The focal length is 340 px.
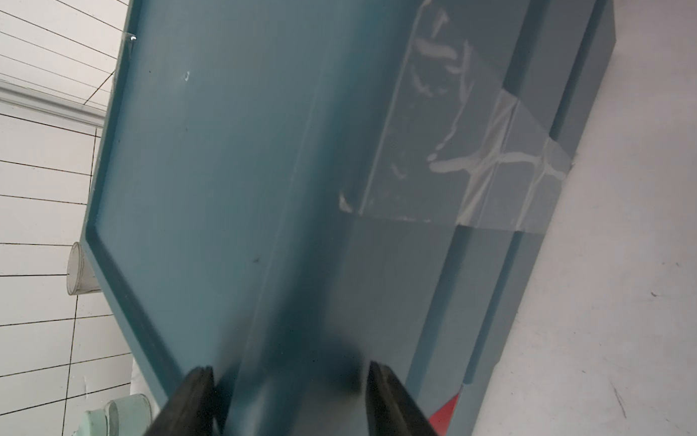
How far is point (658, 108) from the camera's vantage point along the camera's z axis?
225 millimetres

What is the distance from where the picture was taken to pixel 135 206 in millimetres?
146

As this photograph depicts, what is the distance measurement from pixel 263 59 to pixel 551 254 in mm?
227

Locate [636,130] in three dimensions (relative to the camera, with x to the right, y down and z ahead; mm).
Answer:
(166, -50, 230)

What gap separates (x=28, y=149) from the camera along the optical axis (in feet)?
1.846

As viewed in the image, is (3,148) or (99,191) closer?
(99,191)

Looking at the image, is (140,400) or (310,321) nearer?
(310,321)

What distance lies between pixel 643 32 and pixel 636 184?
0.085 meters

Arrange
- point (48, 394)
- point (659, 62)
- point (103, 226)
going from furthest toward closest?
point (48, 394), point (659, 62), point (103, 226)

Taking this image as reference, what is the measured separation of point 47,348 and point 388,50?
840 mm

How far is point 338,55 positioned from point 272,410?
0.073 m

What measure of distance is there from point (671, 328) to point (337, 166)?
9.20 inches

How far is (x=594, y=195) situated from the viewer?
238mm

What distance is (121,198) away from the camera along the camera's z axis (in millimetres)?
158

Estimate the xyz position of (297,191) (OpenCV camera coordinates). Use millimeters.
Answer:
(-12, -6, 73)

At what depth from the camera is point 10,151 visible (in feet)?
1.768

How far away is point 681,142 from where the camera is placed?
0.220m

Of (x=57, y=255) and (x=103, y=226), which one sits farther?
(x=57, y=255)

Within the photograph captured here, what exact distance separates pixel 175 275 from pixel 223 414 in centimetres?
5.0

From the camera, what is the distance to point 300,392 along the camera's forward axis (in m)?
0.078

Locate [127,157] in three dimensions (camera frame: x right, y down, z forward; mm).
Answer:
(-116, -29, 158)

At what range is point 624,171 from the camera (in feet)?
0.759

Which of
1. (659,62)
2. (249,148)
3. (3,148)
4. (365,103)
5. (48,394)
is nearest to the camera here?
(365,103)
